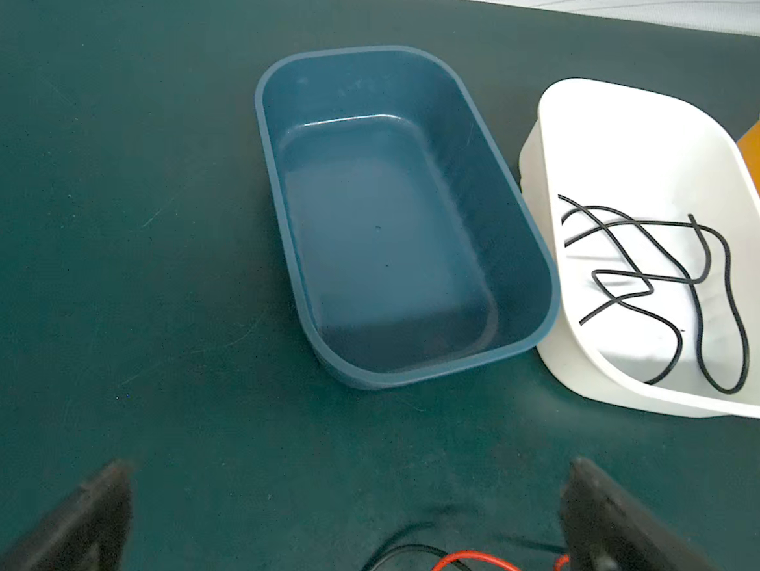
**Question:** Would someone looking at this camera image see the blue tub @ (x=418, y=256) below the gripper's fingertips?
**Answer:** No.

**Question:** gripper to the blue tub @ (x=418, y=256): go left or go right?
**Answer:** Right.

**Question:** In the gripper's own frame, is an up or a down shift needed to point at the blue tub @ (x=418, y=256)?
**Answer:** Down.

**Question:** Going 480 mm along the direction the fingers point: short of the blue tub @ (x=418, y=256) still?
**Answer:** No.

